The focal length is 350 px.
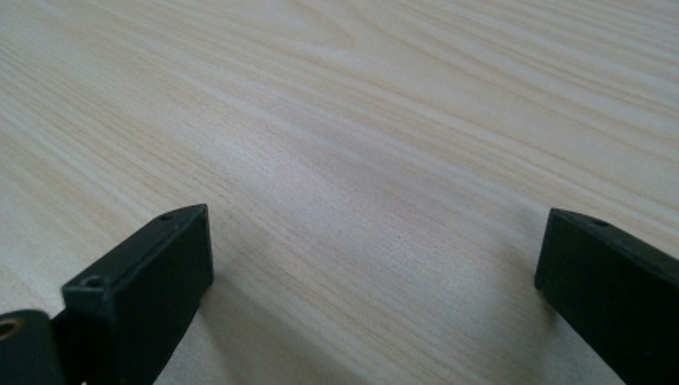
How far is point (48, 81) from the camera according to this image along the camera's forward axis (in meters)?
0.133

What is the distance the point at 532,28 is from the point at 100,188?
0.178m

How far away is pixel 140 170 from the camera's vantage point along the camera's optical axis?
11.5 cm

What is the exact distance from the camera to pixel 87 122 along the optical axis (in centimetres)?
12.4

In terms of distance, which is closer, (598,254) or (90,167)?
(598,254)

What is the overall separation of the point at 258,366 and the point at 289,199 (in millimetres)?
48

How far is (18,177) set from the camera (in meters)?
0.114

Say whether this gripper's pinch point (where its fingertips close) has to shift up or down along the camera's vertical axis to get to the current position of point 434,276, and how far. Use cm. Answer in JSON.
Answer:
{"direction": "down", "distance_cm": 1.7}

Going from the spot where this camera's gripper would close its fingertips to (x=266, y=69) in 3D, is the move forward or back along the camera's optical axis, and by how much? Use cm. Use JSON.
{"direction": "forward", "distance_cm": 2.4}

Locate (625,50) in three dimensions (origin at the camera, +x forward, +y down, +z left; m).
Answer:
(0.142, -0.058, -0.117)

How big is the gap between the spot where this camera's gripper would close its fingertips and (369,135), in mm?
28

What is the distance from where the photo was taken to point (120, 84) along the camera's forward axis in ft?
0.436

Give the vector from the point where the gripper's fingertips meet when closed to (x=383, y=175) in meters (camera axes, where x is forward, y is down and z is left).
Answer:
(0.002, -0.012, -0.006)

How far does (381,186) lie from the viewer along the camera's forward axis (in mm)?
112

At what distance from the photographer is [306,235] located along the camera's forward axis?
0.105 metres

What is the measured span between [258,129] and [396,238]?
0.061m

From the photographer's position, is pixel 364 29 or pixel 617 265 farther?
pixel 364 29

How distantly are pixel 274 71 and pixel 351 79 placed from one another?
3.0 centimetres

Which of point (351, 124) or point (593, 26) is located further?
point (593, 26)

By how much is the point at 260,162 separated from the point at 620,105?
0.133 metres

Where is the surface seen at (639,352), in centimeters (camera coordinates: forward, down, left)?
(5.9, 2.7, -5.2)

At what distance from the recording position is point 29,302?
0.095 m

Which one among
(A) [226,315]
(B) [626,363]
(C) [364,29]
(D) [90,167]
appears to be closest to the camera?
(B) [626,363]

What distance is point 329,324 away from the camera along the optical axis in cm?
9.3

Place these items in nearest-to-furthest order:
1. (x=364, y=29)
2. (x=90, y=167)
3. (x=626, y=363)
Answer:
(x=626, y=363)
(x=90, y=167)
(x=364, y=29)

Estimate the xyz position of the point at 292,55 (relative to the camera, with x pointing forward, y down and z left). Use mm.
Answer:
(140, -55, 19)

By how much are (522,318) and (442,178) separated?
0.046 m
